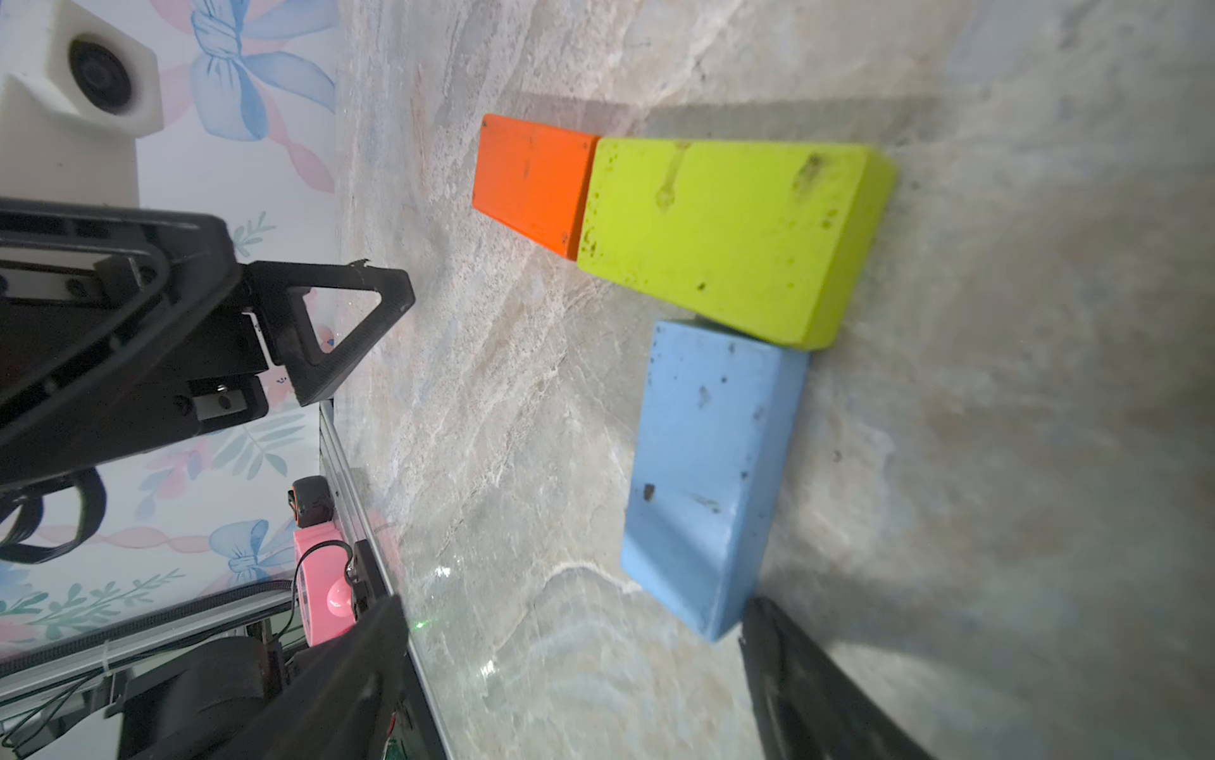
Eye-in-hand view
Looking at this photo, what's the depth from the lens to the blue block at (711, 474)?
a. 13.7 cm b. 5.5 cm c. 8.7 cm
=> c
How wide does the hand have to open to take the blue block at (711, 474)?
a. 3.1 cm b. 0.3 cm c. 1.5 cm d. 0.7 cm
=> a
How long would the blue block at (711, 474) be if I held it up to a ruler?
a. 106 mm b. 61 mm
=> b
